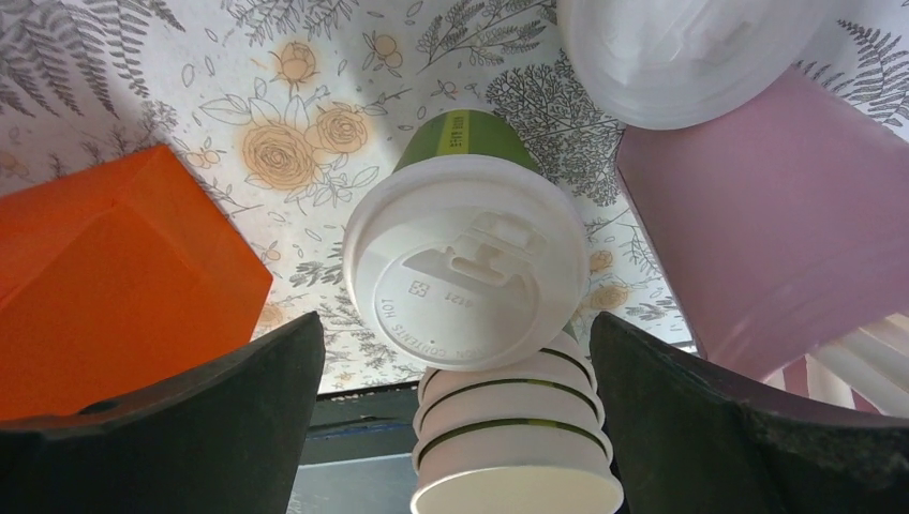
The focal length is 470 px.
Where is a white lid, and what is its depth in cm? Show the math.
Position in the image: (465, 252)
Edges: (344, 262), (585, 262)
Size in pixels = 585 - 344 = 241 px
True size ≈ 8.0 cm
Distance = focal length · true size / size in pixels = 470 · 8.0 / 241 = 15.6 cm
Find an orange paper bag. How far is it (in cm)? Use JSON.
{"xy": [137, 278], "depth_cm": 21.4}
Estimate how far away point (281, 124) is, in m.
0.25
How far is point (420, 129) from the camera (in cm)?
23.9
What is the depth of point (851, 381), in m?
0.12
